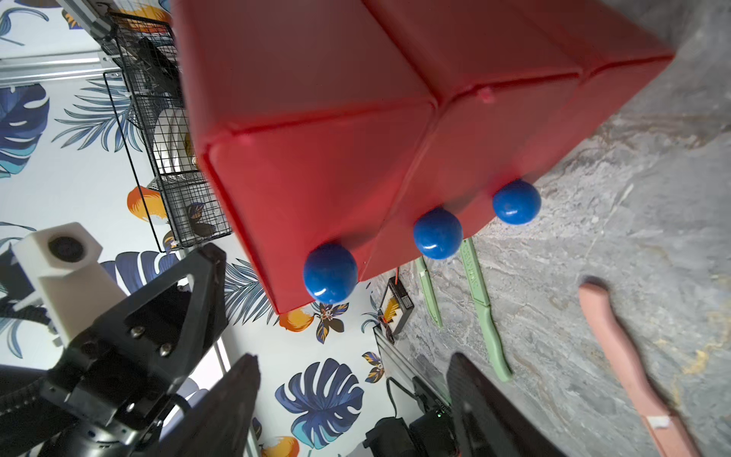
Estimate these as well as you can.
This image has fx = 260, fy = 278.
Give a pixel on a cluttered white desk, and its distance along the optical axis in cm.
Cluttered white desk not visible
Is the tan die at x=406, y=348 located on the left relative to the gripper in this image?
No tan die visible
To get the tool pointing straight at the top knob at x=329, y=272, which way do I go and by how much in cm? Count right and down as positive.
[-1.4, -0.8]
